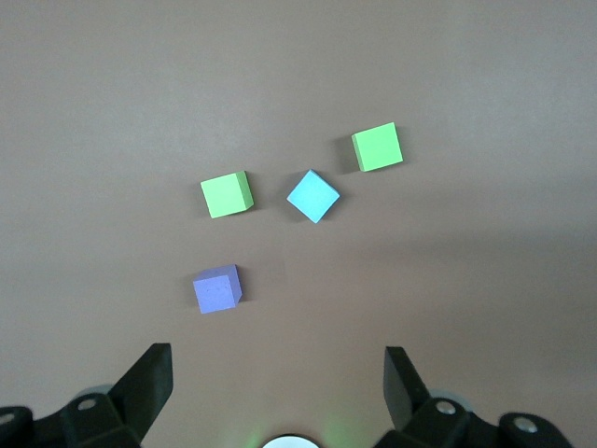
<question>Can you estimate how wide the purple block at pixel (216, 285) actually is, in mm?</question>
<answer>74 millimeters</answer>
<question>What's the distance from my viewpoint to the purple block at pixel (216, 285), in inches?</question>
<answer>23.8 inches</answer>
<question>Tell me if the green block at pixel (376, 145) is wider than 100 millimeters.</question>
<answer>no</answer>
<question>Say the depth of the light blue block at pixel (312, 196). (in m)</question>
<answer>0.568 meters</answer>
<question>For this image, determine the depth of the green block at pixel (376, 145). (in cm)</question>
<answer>55.0 centimeters</answer>
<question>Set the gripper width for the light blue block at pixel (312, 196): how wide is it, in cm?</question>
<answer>6.1 centimeters</answer>
